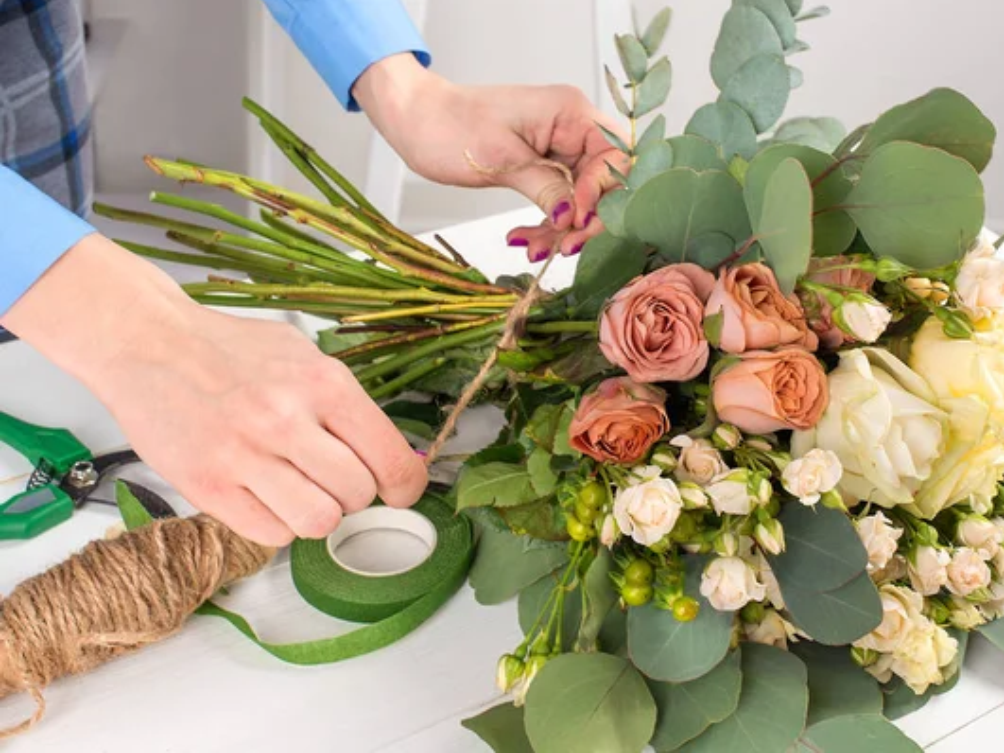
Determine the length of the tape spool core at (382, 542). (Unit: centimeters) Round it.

6

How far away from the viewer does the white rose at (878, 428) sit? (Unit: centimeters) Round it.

72

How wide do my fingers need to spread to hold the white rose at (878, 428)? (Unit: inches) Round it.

3

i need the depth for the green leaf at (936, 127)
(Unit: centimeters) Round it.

75

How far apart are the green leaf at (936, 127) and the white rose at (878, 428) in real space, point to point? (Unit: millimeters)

138

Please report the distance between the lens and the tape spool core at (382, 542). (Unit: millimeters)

883

